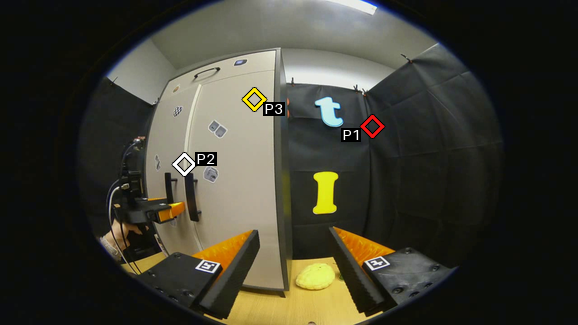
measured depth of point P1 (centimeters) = 87.5
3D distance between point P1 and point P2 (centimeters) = 109.4
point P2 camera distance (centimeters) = 31.3
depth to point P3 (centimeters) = 32.5
